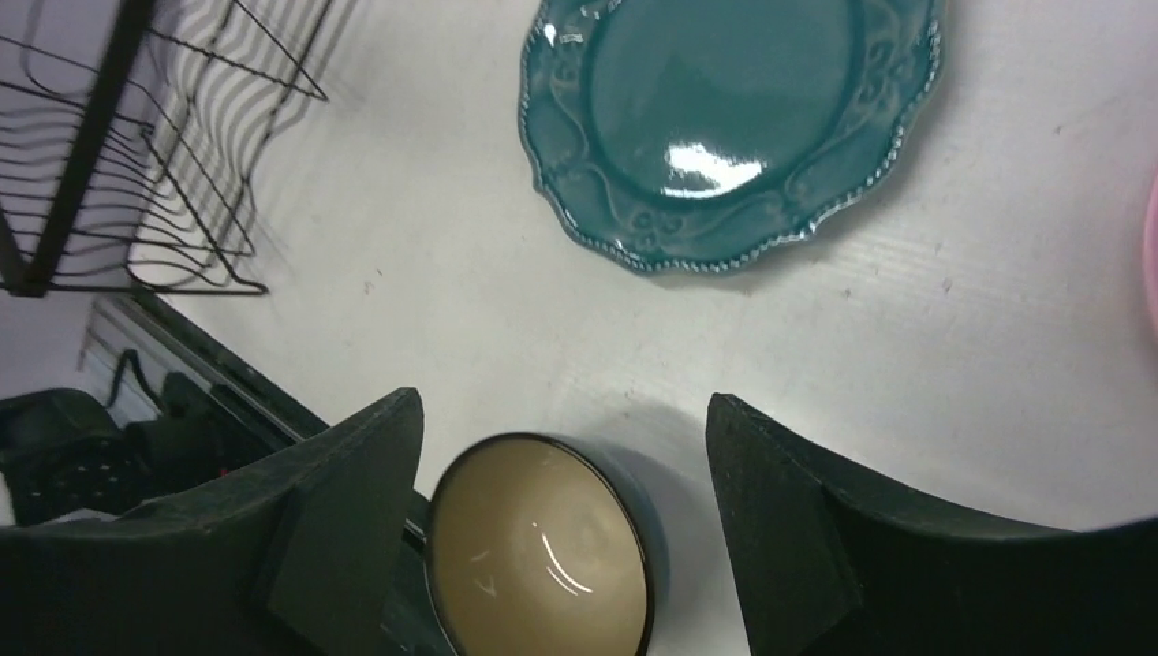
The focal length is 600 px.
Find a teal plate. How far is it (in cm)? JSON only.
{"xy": [731, 123], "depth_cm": 27.9}
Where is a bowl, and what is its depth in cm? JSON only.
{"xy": [541, 555], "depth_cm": 32.0}
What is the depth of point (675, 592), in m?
0.29
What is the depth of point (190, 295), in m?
0.55
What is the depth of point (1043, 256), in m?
0.22
